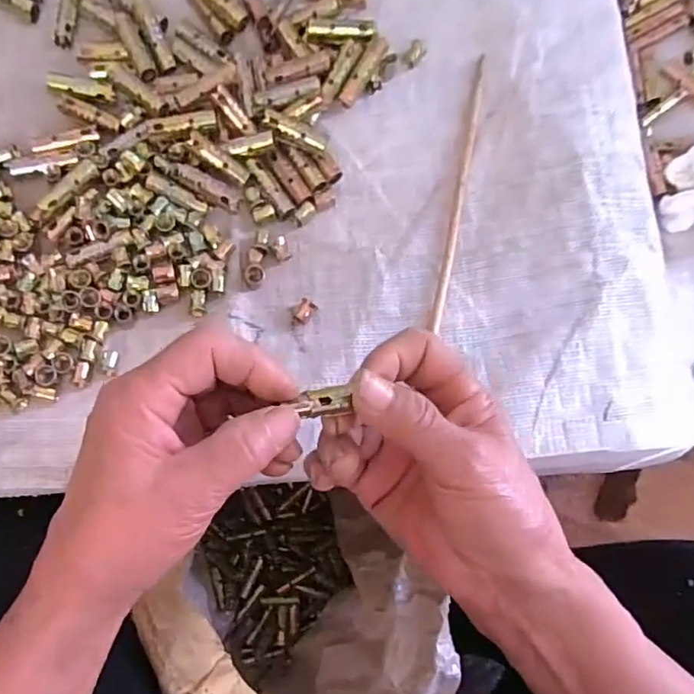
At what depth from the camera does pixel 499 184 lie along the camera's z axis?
0.369 meters

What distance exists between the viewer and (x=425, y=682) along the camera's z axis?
0.372 metres

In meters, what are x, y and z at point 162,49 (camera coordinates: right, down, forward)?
(-0.119, -0.180, 0.357)

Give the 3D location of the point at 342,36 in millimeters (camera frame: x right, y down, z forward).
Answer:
(-9, -184, 372)

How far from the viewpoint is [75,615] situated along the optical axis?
7.12 inches

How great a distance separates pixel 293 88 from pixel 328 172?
5.3 centimetres

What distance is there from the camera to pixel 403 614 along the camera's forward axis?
39.8cm

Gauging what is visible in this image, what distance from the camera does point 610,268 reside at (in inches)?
13.86

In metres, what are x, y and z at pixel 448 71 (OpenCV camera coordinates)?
(0.057, -0.168, 0.393)

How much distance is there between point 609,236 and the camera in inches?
14.18

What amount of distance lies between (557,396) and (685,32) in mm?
281

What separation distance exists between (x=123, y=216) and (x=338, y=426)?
0.191 metres

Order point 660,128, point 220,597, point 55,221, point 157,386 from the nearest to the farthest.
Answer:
1. point 157,386
2. point 55,221
3. point 660,128
4. point 220,597

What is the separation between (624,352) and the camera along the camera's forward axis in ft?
1.108

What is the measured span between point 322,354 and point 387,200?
10.4 centimetres

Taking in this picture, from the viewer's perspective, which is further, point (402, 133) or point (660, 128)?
point (660, 128)

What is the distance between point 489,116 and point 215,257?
19.2 cm

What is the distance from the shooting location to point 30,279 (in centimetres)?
30.2

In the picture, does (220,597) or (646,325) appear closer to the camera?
(646,325)

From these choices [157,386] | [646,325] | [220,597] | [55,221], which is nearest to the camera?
[157,386]

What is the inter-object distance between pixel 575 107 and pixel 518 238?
92 mm

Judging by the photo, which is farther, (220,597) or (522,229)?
(220,597)

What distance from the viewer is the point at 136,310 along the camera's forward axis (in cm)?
31.0
